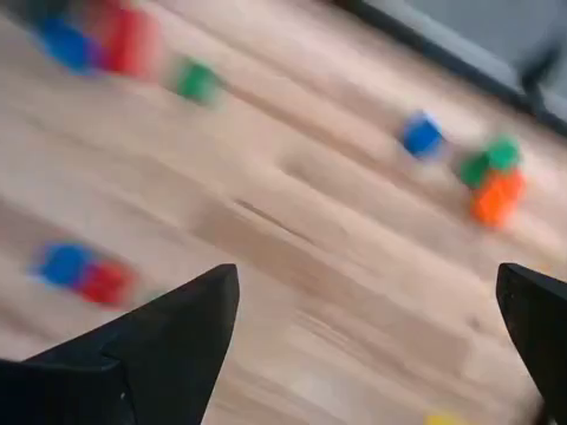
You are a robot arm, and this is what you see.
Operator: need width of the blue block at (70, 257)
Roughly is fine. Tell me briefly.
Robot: The width across the blue block at (70, 257) works out to 34mm.
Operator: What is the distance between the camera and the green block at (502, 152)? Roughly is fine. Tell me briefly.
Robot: Seen from the camera, the green block at (502, 152) lies at a depth of 351mm.
